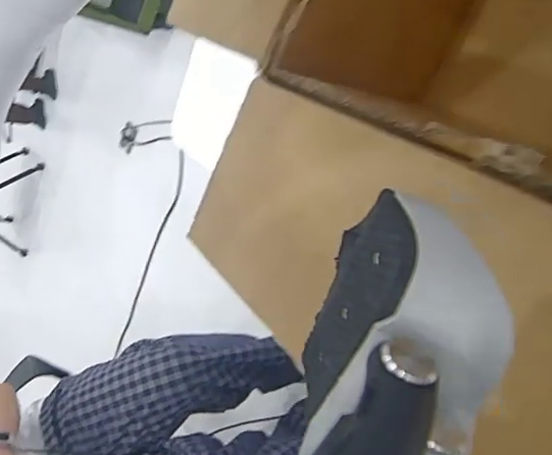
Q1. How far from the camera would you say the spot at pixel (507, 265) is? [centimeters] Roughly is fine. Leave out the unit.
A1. 20

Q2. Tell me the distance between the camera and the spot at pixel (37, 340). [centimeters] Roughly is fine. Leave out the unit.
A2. 246

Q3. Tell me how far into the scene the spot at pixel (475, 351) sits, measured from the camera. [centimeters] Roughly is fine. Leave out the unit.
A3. 9

